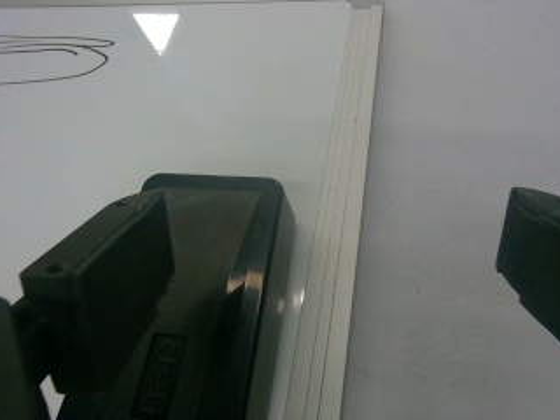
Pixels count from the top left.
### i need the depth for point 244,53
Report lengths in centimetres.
The depth is 20.7 centimetres.

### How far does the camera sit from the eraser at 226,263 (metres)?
The camera is 0.116 metres from the eraser at 226,263.

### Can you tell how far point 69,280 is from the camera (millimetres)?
64 millimetres.

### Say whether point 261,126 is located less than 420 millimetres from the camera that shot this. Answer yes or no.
Yes.

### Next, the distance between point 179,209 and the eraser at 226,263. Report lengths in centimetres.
That's roughly 2.7 centimetres.

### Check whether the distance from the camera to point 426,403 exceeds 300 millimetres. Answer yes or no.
No.

